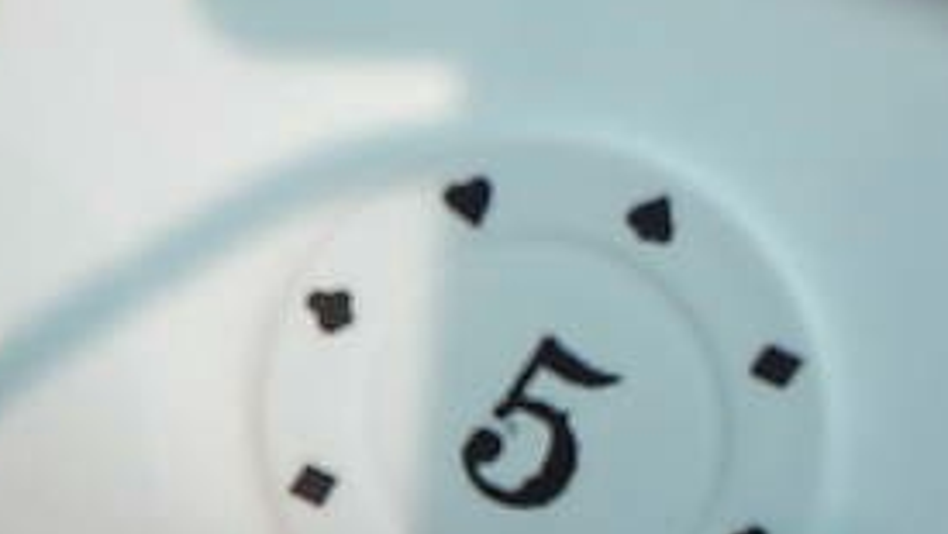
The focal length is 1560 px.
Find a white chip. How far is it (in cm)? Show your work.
Pixel: (546, 439)
Opposite edges: (267, 422), (822, 422)
Apparent span = 822 − 267 = 555 px
Physical span ≈ 3.8 cm
Distance from the camera = focal length × physical span ÷ apparent span = 1560 × 3.8 ÷ 555 = 10.7 cm
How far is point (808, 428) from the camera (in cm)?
10.4
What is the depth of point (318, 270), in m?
0.110
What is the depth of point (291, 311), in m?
0.110
